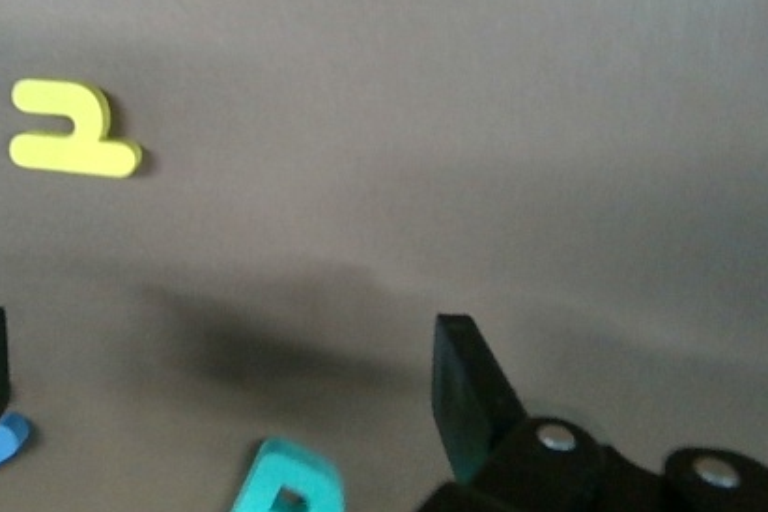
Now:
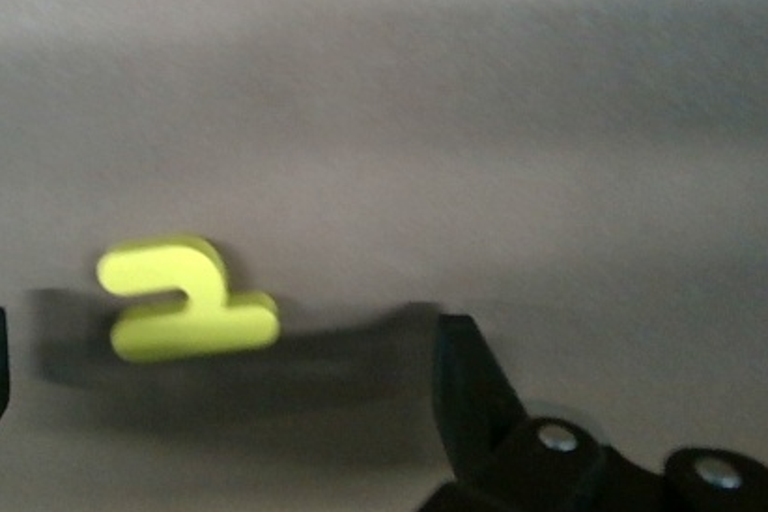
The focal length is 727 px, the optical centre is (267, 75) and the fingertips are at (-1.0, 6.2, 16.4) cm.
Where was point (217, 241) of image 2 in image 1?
[110, 94]
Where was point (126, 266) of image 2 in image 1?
[33, 89]
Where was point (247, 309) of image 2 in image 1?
[117, 146]
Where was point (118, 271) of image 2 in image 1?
[27, 92]
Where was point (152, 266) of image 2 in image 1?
[53, 94]
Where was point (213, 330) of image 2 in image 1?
[87, 155]
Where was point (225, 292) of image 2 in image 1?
[104, 130]
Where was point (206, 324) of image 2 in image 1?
[82, 149]
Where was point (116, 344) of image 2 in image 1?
[11, 149]
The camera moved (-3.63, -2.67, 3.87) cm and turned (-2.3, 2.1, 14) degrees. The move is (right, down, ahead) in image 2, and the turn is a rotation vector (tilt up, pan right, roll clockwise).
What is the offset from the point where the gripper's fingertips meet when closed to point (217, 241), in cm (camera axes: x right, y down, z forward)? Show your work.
Same point in image 1: (110, 94)
Lens distortion: small
Corrected for the turn = (110, 94) rotated by (2.3, -2.1, -14) degrees = (88, 106)
Parallax in y = 106 - 241 = -135 px
Pixels from centre = 106 - 75 = 31 px
Depth = (focal length · move down - pixels from centre · move ahead) / parallax = (727 · (-2.67) - 31 · 3.87) / (-135) = (-1941.09 - 119.97) / (-135) = -2061.06 / (-135) = 15.3 cm
Right of the camera = (x - centre x) · depth / focal length = (217 - 267) · 15.3 / 727 = -1.1 cm
Down from the camera = (y - centre y) · depth / focal length = (241 - 75) · 15.3 / 727 = 3.5 cm
Offset = (right, down, depth) - fingertips = (-1.1, 3.5, 15.3) - (-1.0, 6.2, 16.4) = (-0.1, -2.7, -1.1) cm
Is that point where the fingertips would close? no
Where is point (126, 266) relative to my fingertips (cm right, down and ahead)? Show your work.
Same point in image 1: (33, 89)
Lens distortion: small
Corrected for the turn = (33, 89) rotated by (2.3, -2.1, -14) degrees = (11, 120)
Parallax in y = 120 - 266 = -146 px
Pixels from centre = 120 - 75 = 45 px
Depth = (focal length · move down - pixels from centre · move ahead) / parallax = (727 · (-2.67) - 45 · 3.87) / (-146) = (-1941.09 - 174.15) / (-146) = -2115.24 / (-146) = 14.5 cm
Right of the camera = (x - centre x) · depth / focal length = (126 - 267) · 14.5 / 727 = -2.8 cm
Down from the camera = (y - centre y) · depth / focal length = (266 - 75) · 14.5 / 727 = 3.8 cm
Offset = (right, down, depth) - fingertips = (-2.8, 3.8, 14.5) - (-1.0, 6.2, 16.4) = (-1.8, -2.4, -1.9) cm
Is that point where the fingertips would close? no
